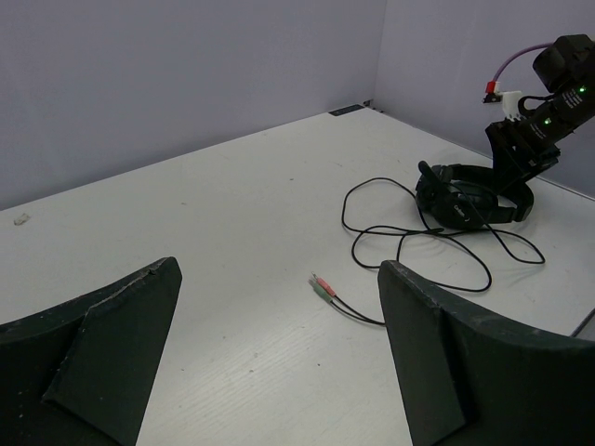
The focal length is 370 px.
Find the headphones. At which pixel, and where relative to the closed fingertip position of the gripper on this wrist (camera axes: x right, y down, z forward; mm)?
(465, 195), offset (269, -63, 399)

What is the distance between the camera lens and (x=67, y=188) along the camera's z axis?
687 millimetres

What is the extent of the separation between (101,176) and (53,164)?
84 millimetres

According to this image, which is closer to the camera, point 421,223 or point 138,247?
point 138,247

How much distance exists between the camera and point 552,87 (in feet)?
1.771

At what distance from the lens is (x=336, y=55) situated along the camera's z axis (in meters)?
0.898

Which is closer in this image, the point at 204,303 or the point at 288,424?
the point at 288,424

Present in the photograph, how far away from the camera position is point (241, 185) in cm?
69.0

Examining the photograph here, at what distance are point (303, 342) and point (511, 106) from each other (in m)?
0.516

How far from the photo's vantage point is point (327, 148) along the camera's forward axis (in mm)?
807

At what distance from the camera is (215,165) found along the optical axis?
2.451ft

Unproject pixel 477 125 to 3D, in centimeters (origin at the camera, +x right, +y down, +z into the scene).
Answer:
(43.2, -23.2, 83.6)

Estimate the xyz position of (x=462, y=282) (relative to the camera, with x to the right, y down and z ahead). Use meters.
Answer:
(0.237, 0.078, 0.499)

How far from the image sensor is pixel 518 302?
0.472 meters

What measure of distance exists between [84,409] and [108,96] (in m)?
0.686

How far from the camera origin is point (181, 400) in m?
0.374

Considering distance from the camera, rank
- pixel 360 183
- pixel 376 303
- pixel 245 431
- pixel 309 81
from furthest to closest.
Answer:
pixel 309 81, pixel 360 183, pixel 376 303, pixel 245 431

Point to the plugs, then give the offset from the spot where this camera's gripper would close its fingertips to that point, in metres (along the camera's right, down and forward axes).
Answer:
(323,286), offset (0.049, 0.064, 0.340)

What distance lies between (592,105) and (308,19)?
0.566 meters
